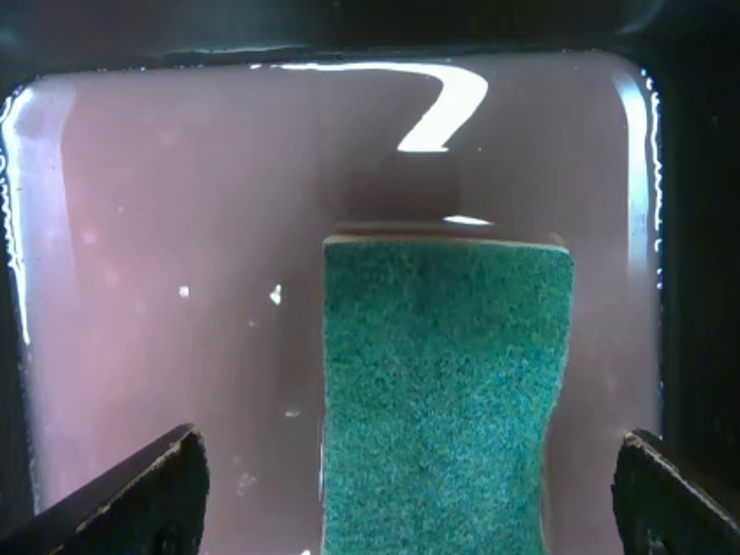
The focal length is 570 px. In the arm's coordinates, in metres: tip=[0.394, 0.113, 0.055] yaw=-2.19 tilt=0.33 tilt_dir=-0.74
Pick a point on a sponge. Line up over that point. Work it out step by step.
Sponge: at (446, 309)
Spot straight below the gripper: (403, 392)
Error right in the picture ≈ 0.010 m
Error up in the picture ≈ 0.019 m
Picture right, in the arm's axes = (cos(yaw), sin(yaw)) = (cos(-2.19), sin(-2.19)) = (-0.580, -0.814)
Picture up, in the arm's axes = (-sin(yaw), cos(yaw)) = (0.814, -0.580)
Move = error right · picture right + error up · picture up = 0.010 · (-0.580, -0.814) + 0.019 · (0.814, -0.580) = (0.010, -0.019) m
Goal = tip + move = (0.394, 0.113) + (0.010, -0.019) = (0.404, 0.094) m
Length of the move = √(0.010² + (-0.019)²) = 0.021 m
Lined up before moving (within 0.02 m)? 0.021 ≥ 0.02, so no
